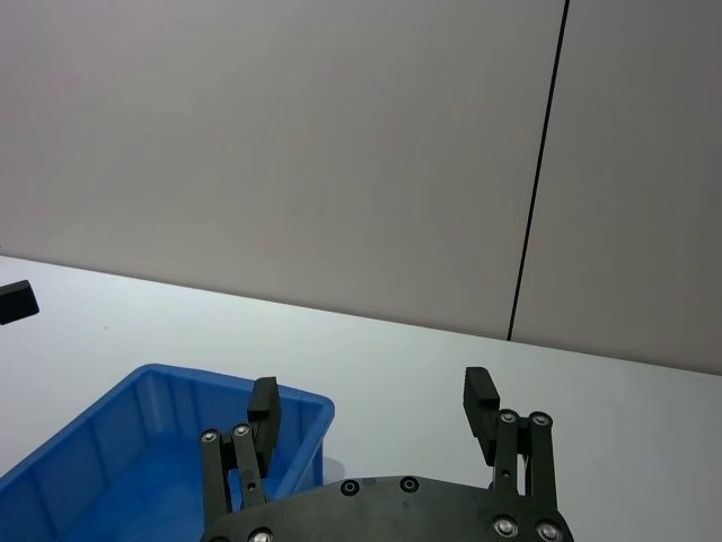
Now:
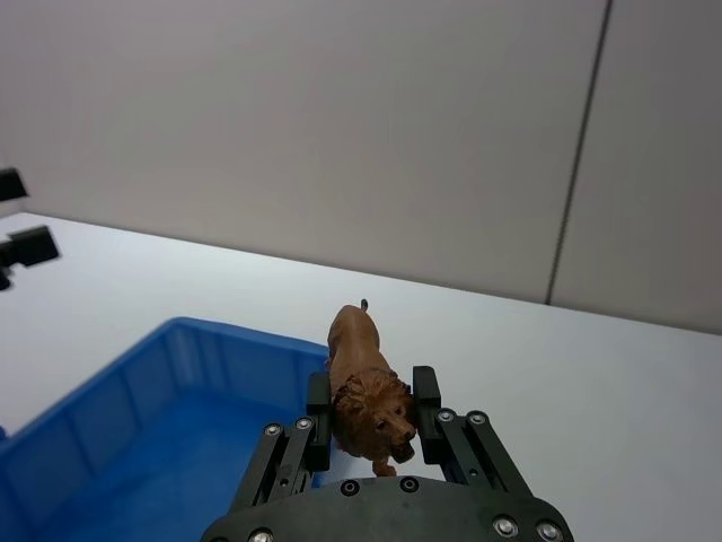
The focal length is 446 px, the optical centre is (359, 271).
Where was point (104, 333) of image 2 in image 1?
[64, 382]
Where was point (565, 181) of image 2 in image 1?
[522, 225]
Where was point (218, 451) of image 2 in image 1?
[192, 503]
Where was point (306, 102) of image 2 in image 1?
[275, 148]
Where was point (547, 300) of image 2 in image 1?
[508, 337]
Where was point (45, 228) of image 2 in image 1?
[27, 283]
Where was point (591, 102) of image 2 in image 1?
[542, 154]
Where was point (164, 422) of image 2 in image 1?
[133, 476]
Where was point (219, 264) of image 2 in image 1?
[185, 306]
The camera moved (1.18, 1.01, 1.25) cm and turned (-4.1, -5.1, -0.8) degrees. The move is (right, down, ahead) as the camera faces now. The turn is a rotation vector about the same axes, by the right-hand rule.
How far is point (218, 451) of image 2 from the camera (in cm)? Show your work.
Match in image 1: (192, 503)
Lens distortion: small
Without the rotation = (192, 503) rotated by (4.1, 5.1, 0.8) degrees = (238, 456)
Shift in x = 238 − 218 = 20 px
Pixels from centre = 238 − 359 = -121 px
Depth = (focal length × move right − pixels from centre × move ahead) / shift = (446 × 1.18 − (-121) × 1.25) / 20 = (526.28 − (-151.25)) / 20 = 677.53 / 20 = 33.9 cm
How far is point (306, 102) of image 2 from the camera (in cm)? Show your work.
Match in image 1: (275, 148)
Lens distortion: small
Without the rotation = (275, 148) rotated by (4.1, 5.1, 0.8) degrees = (316, 114)
Shift in y = 114 − 102 = 12 px
Pixels from centre = 114 − 271 = -157 px
Depth = (focal length × move down − pixels from centre × move ahead) / shift = (446 × 1.01 − (-157) × 1.25) / 12 = (450.46 − (-196.25)) / 12 = 646.71 / 12 = 53.9 cm
